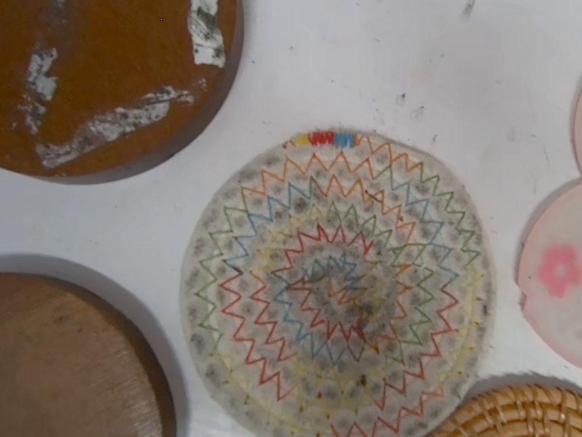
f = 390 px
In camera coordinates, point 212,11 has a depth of 14.1 cm.
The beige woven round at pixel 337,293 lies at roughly 13.3 cm from the camera.
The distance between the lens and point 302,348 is 13.2 cm.
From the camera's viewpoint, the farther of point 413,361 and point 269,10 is point 269,10.
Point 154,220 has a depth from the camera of 14.6 cm.
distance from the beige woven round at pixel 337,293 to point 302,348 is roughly 2.1 cm
